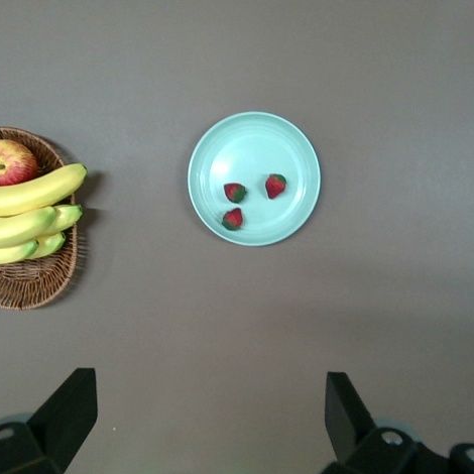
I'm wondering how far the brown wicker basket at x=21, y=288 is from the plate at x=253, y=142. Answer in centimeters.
Approx. 43.5 centimetres
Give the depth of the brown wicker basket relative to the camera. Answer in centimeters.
Approx. 62.3 centimetres
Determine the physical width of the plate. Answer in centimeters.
Approx. 19.9 centimetres
